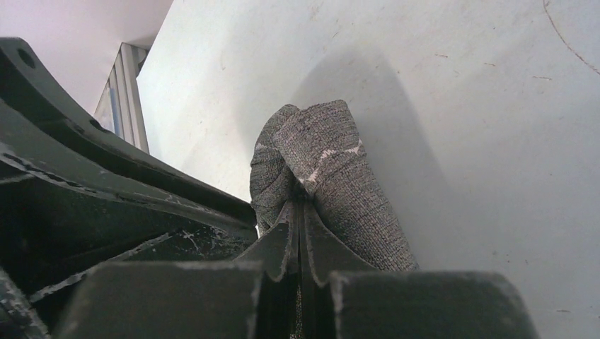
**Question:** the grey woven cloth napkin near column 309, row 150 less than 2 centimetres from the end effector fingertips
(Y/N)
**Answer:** N

